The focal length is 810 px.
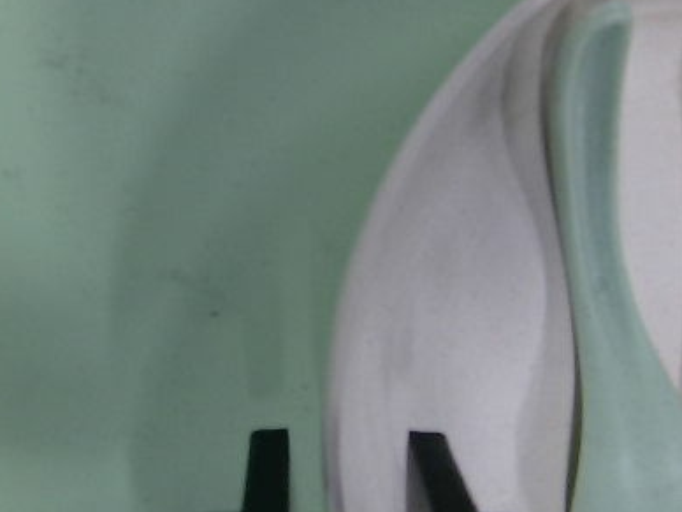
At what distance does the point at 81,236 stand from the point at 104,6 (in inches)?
1.84

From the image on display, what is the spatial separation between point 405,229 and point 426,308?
0.02 m

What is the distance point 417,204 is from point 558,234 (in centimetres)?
4.0

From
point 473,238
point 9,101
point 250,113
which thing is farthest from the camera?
point 473,238

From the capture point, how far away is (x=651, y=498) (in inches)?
8.91

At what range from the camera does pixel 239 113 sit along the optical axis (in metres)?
0.17

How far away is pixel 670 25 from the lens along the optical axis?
0.679 feet

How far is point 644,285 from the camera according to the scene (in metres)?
0.22

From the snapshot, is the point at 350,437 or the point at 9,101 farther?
the point at 350,437

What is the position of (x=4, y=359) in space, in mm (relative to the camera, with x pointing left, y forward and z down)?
(68, 160, 21)

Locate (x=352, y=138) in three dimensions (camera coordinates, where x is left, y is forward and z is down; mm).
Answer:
(-3, 182, -26)

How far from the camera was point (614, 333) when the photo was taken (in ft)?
0.69

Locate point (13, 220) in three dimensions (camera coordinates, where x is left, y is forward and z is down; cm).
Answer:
(6.5, 15.6, -0.7)

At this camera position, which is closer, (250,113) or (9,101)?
(9,101)

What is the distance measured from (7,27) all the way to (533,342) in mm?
143

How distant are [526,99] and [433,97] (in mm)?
24

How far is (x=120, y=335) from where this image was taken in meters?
0.17

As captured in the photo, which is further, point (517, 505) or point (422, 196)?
point (517, 505)

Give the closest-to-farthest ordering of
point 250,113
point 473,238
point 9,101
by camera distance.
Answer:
point 9,101 → point 250,113 → point 473,238

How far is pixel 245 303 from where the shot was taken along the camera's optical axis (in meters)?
0.18

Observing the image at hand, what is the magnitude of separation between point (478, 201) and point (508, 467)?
0.07 m

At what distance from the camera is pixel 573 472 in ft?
0.71

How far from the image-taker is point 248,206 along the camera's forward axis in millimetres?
177
